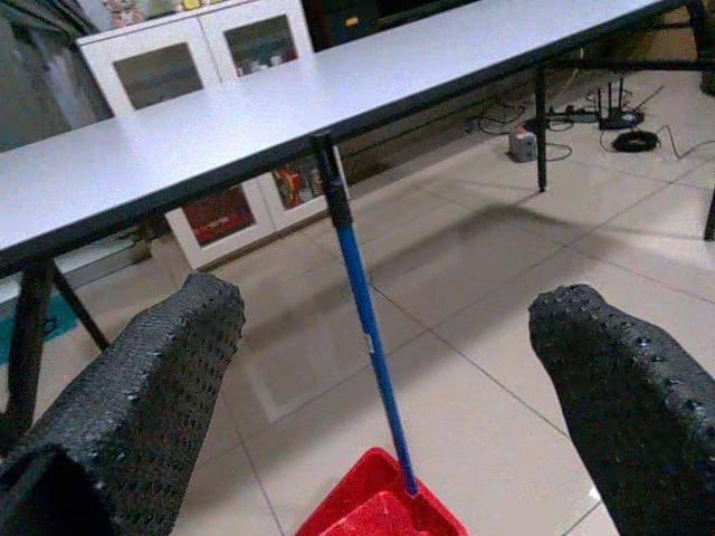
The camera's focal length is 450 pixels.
Is the surface at column 28, row 350 nearer the camera than the surface at column 79, row 432, or is it the reverse?
the surface at column 79, row 432
How far is the surface at column 28, row 337 beyond the surface at column 626, row 392 as seen from the camera? A rough figure will do.
584 mm
Looking at this photo, is the surface at column 276, row 427 or the surface at column 418, row 510 farther from where the picture was taken?
the surface at column 276, row 427
Need depth of the surface at column 293, row 55 from the camera. A rough figure will do.
1621 mm
For the log: distance between the surface at column 28, row 350 and the surface at column 276, row 427? A rough figure will do.
554 mm
